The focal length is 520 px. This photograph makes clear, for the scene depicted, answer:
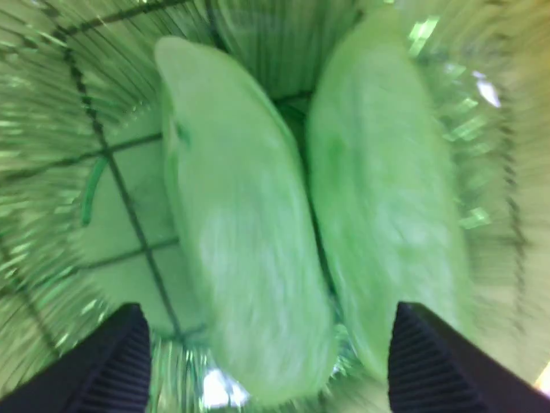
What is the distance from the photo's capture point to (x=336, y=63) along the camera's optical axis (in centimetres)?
14.9

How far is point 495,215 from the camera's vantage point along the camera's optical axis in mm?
216

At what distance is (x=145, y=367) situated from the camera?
111 millimetres

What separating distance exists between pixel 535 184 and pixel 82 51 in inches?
7.00

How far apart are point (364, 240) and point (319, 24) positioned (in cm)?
7.2

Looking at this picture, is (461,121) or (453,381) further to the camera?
(461,121)

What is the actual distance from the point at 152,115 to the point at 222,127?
1.87 inches

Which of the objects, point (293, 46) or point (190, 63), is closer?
point (190, 63)

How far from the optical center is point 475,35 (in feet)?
0.601

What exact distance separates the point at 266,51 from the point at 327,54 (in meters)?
0.021

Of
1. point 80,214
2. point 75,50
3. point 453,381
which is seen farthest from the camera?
point 80,214

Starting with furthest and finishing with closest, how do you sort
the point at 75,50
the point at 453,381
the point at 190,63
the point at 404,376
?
1. the point at 75,50
2. the point at 190,63
3. the point at 404,376
4. the point at 453,381

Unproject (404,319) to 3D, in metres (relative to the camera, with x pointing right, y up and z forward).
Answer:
(0.027, -0.024, 0.109)

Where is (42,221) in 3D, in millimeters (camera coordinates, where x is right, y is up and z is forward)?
(-81, -5, 179)

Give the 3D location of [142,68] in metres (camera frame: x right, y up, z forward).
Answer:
(-0.042, 0.044, 0.165)

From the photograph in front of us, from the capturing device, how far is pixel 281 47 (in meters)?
0.170

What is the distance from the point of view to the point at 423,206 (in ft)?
0.486

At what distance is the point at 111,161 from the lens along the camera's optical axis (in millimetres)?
177

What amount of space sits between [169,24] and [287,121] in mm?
50

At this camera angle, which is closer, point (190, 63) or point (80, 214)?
point (190, 63)

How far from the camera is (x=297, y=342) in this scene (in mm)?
156

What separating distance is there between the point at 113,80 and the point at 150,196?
0.042 m

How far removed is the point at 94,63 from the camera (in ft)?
0.528
